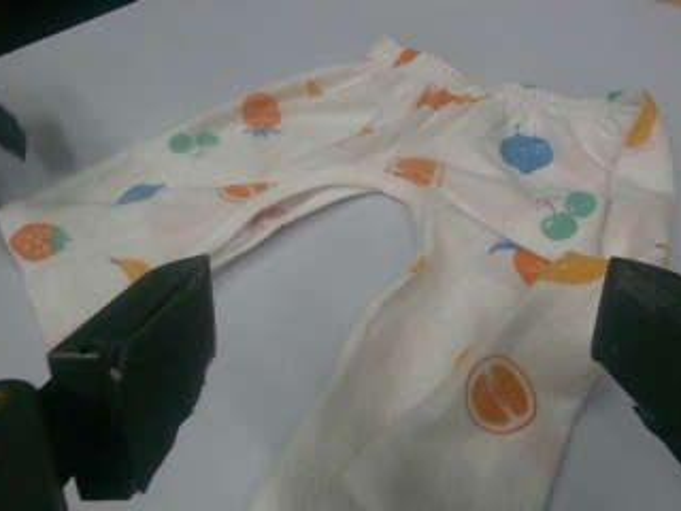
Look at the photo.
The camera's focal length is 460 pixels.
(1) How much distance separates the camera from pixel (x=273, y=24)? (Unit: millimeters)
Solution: 405mm.
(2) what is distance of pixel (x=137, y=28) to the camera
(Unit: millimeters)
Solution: Roughly 446mm from the viewpoint.
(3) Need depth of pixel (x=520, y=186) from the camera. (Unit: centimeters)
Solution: 23.0cm.
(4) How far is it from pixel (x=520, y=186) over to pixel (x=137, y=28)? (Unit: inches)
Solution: Estimated: 15.8in.
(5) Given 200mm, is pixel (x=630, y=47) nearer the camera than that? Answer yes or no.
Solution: No.
